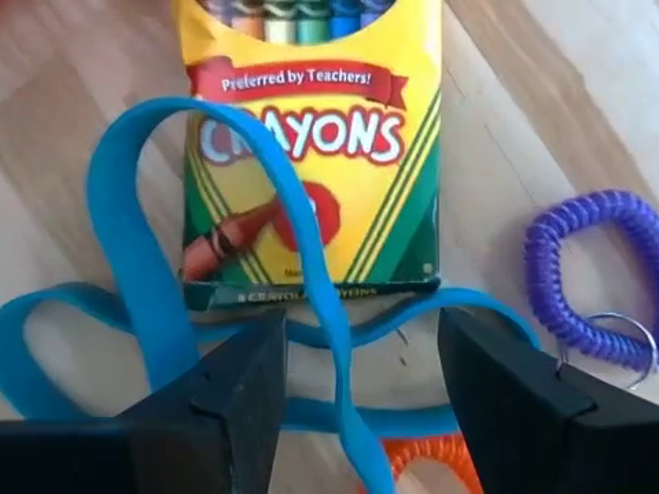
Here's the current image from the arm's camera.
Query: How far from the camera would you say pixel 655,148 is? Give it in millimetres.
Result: 122 mm
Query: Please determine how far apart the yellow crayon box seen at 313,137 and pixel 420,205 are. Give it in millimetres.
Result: 32 mm
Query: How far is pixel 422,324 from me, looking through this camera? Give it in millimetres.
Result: 130 mm
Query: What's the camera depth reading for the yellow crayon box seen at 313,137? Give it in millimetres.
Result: 111 mm
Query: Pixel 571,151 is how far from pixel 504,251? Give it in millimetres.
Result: 33 mm
